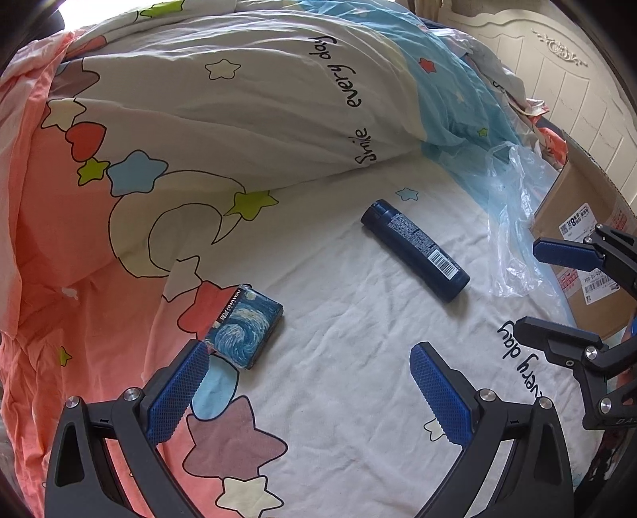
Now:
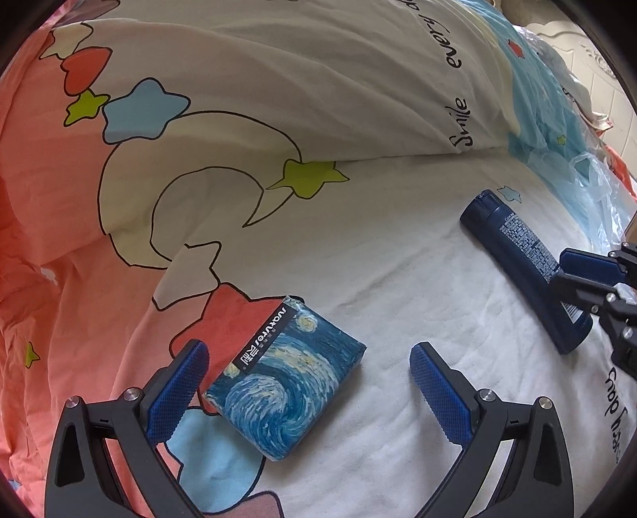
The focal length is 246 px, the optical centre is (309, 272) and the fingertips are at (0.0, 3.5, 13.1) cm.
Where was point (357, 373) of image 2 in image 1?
[280, 320]
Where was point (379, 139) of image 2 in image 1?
[297, 172]
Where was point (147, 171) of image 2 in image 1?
[143, 213]
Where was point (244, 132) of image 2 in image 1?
[205, 182]
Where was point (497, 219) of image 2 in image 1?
[385, 219]
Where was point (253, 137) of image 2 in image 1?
[211, 184]
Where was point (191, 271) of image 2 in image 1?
[183, 276]
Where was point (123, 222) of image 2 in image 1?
[128, 248]
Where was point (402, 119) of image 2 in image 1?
[311, 156]
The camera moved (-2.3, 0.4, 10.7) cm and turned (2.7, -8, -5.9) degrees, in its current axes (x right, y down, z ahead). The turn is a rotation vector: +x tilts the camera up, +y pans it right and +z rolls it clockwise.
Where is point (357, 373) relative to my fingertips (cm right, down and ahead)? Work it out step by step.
Match in image 1: (280, 320)
Lens distortion: too large to triangulate
Depth by eye ≈ 11.2 cm
Right of the camera ≈ 2.4 cm
Down from the camera ≈ 5.0 cm
From the fingertips = (right, down, depth) − fingertips = (2.4, 5.0, 11.2) − (0.0, 3.5, 13.1) = (2.4, 1.5, -1.9) cm
Is that point where the fingertips would close? maybe
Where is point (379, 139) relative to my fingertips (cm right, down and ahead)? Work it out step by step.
Match in image 1: (297, 172)
Lens distortion: too large to triangulate
Depth by eye ≈ 18.2 cm
Right of the camera ≈ 6.0 cm
Down from the camera ≈ -11.4 cm
From the fingertips = (right, down, depth) − fingertips = (6.0, -11.4, 18.2) − (0.0, 3.5, 13.1) = (6.0, -14.9, 5.1) cm
Is that point where the fingertips would close? no
